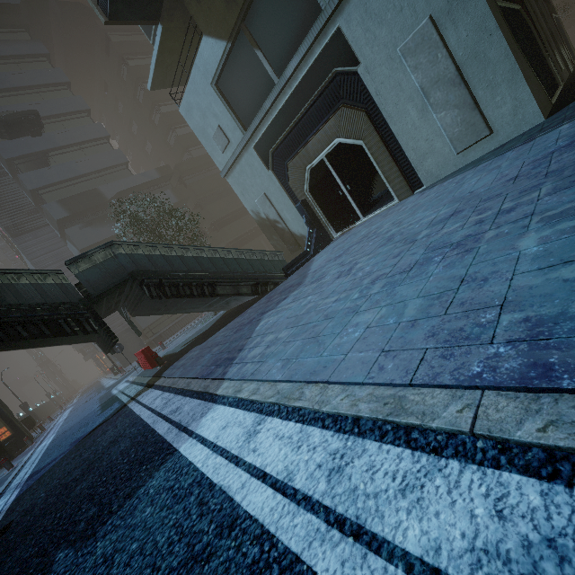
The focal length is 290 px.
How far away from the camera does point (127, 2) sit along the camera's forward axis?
35.9 feet

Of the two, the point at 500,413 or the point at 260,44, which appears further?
the point at 260,44

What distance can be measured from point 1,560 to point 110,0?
624 inches

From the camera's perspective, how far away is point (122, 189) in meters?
27.6

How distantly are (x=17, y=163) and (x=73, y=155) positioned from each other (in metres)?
4.23

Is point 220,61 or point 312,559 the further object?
point 220,61

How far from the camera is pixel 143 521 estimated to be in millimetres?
2498

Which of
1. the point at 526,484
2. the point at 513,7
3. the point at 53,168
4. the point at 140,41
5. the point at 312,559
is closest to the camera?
the point at 526,484

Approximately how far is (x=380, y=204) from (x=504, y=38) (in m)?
5.35

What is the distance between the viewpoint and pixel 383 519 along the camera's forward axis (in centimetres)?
131

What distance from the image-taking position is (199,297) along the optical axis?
32.4 feet

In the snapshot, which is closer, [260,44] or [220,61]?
[260,44]

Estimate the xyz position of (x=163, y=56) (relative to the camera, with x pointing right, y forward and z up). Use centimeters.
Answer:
(-601, 1388, 1117)

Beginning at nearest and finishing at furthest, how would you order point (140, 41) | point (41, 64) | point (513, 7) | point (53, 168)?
point (513, 7) → point (53, 168) → point (41, 64) → point (140, 41)

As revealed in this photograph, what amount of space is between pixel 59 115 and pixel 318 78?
97.9 ft

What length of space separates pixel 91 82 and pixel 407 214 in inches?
1971

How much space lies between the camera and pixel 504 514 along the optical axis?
107 cm

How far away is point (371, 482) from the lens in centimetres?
151

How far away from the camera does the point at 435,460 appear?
4.70 feet

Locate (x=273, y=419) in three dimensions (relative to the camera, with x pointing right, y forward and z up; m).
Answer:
(-0.13, 2.73, -1.25)

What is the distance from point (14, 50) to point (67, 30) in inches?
356

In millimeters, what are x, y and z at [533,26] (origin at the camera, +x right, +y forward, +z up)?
(8934, 10453, 9489)

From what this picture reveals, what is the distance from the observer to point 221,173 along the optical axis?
1588cm
